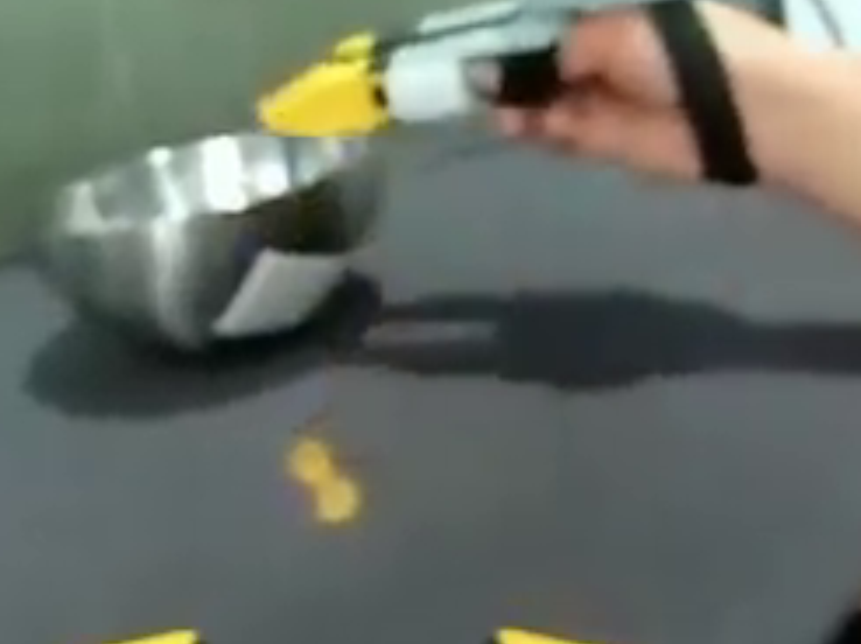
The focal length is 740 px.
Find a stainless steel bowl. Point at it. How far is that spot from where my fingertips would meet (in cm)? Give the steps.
Where the fingertips would meet: pixel (333, 571), depth ≈ 12.4 cm
Stainless steel bowl: pixel (222, 239), depth ≈ 30.7 cm
Forward = object depth - fingertip depth = 30.7 - 12.4 = 18.3 cm
Right of the fingertips ≈ -5.0 cm
Down from the fingertips ≈ -7.0 cm
Straight-line distance = √(forward² + right² + down²) = √(18.3² + (-5.0)² + (-7.0)²) = 20.2 cm
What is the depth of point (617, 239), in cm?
45.8
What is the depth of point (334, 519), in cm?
24.0
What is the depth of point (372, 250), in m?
0.514
